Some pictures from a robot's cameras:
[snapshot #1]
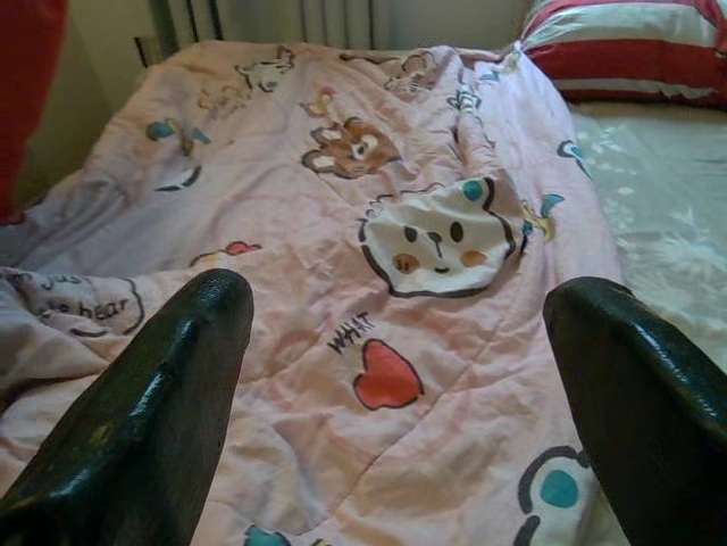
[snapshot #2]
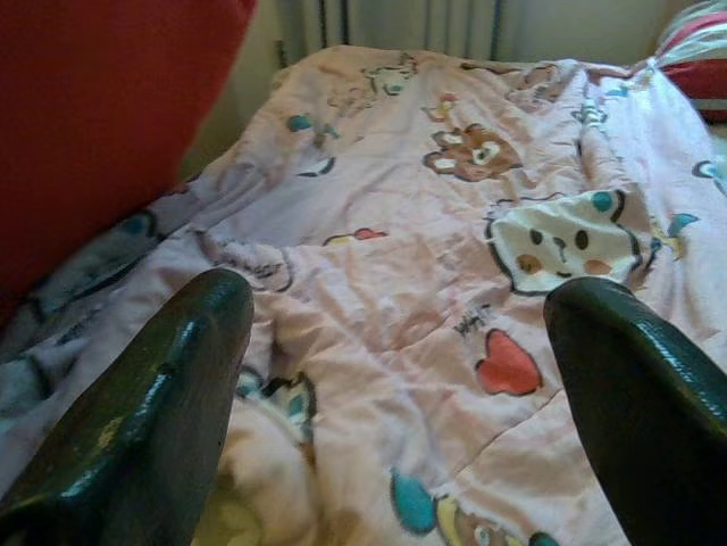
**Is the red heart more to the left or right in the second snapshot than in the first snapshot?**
right

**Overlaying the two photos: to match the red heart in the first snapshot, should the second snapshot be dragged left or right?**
left

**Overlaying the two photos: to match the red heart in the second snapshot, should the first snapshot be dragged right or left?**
right

